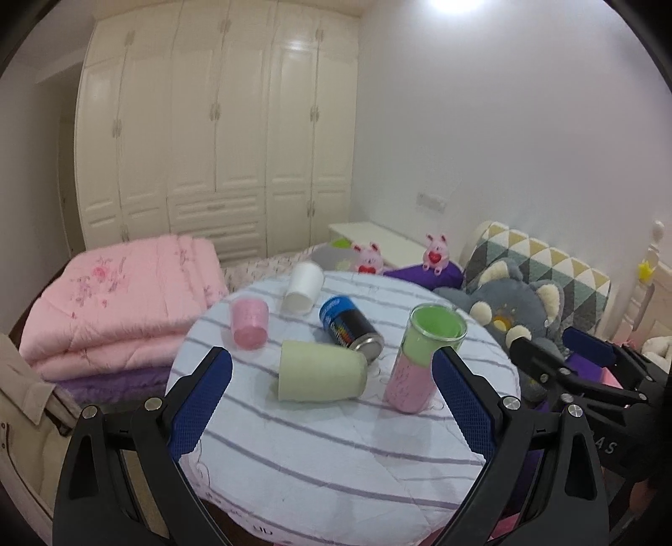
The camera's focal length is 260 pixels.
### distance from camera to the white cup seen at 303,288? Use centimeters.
46.5 cm

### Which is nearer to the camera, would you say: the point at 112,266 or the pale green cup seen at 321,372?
the pale green cup seen at 321,372

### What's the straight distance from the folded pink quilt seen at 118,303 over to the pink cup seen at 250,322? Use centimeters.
71.0 cm

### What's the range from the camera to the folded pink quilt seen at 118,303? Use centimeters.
68.7 cm

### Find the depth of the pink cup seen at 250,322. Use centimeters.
36.7 cm

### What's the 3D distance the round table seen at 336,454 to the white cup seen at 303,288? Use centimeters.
29.3 cm

